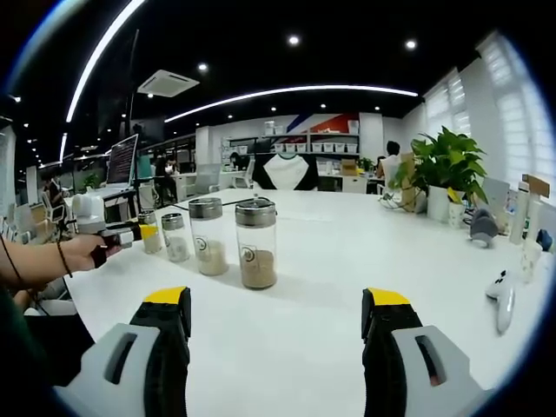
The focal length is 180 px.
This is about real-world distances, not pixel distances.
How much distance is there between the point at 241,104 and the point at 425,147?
534.6 cm

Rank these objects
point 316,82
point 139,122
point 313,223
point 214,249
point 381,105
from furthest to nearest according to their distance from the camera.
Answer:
point 381,105 > point 316,82 > point 139,122 > point 313,223 > point 214,249

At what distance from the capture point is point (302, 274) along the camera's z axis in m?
0.28

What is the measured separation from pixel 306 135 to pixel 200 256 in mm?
5162

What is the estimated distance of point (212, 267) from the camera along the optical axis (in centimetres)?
27.2

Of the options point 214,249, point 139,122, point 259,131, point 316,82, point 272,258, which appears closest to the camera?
point 272,258

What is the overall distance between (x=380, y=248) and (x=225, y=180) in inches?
137.65

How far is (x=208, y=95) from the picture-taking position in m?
3.63

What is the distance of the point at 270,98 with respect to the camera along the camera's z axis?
444.2 centimetres

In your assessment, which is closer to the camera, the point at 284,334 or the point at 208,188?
the point at 284,334

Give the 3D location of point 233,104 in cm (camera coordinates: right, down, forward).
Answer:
(-126.6, -304.8, 470.1)

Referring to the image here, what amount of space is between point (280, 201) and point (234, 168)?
378.5cm

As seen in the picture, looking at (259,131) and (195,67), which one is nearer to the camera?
(195,67)

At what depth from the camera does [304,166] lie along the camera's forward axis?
127.5 cm

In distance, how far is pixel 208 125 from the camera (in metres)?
5.54

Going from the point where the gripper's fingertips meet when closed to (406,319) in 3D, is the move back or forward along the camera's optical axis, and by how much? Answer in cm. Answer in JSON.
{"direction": "back", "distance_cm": 6.8}

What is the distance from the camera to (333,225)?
51.2cm

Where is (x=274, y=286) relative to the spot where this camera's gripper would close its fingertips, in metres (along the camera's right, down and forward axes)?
(-0.014, 0.061, 0.129)

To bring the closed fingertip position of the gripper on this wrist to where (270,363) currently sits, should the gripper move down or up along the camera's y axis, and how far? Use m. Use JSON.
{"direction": "down", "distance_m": 0.092}

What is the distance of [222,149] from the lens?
17.832 feet

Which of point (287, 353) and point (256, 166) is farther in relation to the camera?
point (256, 166)

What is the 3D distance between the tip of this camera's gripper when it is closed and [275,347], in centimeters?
9.0

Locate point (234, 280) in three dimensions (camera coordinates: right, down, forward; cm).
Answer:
(-6.6, 11.4, 26.9)

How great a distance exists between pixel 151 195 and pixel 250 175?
1.87 m

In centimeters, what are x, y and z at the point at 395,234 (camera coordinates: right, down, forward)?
(32.0, 7.2, 41.4)

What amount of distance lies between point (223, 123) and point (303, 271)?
6.16 metres

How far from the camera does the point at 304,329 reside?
0.17m
